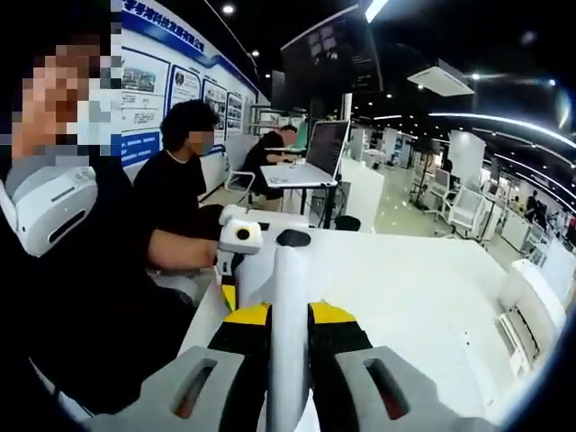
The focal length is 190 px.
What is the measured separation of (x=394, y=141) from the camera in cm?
474.0

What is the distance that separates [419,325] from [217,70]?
3.51 meters

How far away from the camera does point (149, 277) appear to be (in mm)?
363

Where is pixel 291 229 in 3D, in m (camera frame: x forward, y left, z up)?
(0.599, -0.007, -0.036)

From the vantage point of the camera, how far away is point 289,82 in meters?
0.84

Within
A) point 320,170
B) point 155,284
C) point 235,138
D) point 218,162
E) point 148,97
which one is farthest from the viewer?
point 218,162

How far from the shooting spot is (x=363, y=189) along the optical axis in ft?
6.45

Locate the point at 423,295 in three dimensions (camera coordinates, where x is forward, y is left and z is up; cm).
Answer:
(37.3, -35.1, -20.2)

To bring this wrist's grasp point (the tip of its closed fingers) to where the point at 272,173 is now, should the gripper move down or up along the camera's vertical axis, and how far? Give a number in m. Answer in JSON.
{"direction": "up", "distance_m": 0.250}

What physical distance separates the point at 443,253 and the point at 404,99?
16.660ft

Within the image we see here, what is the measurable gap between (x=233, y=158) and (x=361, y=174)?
1530 mm

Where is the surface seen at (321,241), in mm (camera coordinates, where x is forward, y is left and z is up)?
(589, -103, -73)

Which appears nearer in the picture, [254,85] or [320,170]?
[320,170]

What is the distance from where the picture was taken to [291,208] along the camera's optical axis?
2.04 metres

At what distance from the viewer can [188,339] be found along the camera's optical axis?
246mm

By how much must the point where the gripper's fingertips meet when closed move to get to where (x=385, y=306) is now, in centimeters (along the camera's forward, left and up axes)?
(22.7, -20.7, -14.3)

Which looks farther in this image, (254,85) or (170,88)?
(254,85)

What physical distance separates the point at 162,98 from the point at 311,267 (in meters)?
2.02

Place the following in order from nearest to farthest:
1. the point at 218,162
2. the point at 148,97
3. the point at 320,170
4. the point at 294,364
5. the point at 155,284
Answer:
1. the point at 294,364
2. the point at 155,284
3. the point at 320,170
4. the point at 148,97
5. the point at 218,162

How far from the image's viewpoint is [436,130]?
4105mm

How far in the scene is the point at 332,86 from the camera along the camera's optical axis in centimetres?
60.6

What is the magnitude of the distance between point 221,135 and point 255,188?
68.63 inches

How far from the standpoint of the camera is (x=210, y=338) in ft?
0.85

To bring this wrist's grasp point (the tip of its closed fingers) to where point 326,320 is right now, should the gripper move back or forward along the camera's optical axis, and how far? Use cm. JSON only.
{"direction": "back", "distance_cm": 4.2}

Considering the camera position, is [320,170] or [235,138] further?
[235,138]

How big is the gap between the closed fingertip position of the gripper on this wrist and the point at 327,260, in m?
0.39

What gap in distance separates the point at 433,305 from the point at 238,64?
436.2 centimetres
